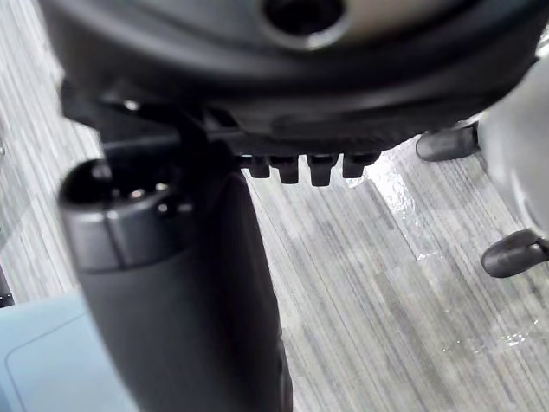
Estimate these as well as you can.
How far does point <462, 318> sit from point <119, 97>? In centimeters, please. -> Around 72.0 cm.
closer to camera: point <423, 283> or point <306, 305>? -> Should be point <423, 283>.
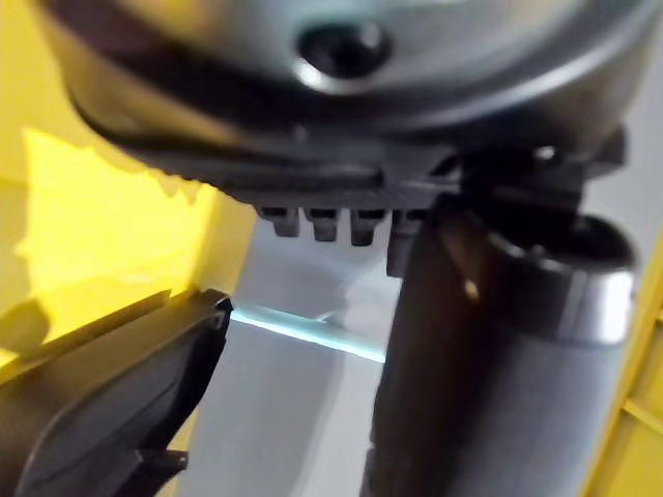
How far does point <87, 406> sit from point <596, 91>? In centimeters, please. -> Around 22.6 cm.
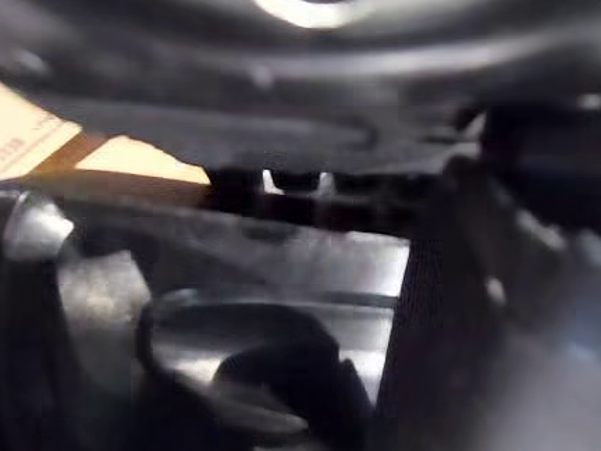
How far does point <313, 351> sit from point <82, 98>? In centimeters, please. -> Around 8.6 cm.
